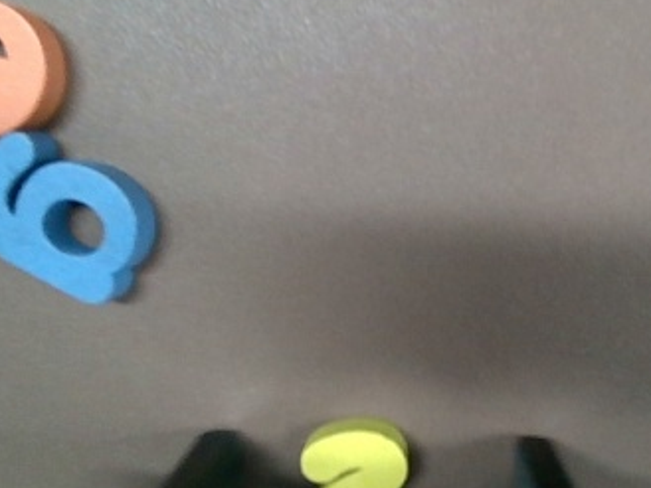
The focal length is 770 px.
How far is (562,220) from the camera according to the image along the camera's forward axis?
143 mm

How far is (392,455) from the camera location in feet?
0.485

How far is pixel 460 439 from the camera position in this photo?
0.153 m

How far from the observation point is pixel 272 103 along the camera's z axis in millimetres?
148

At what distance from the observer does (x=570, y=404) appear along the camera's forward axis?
0.148 m

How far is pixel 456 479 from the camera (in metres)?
0.154

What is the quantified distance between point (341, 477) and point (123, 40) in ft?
0.306

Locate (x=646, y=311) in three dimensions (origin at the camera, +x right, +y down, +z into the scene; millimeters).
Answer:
(62, 13, 143)

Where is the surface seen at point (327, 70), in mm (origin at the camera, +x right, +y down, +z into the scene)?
(1, -33, 145)

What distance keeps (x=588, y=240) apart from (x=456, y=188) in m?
0.027

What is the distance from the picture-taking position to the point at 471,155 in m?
0.144

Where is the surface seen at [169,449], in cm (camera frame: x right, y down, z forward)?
(-3.1, 4.1, 16.2)

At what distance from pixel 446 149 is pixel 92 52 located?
0.070 m

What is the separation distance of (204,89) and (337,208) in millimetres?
34

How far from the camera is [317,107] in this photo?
0.481ft

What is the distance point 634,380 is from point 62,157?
0.120m

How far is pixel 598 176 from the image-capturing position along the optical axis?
14.1cm
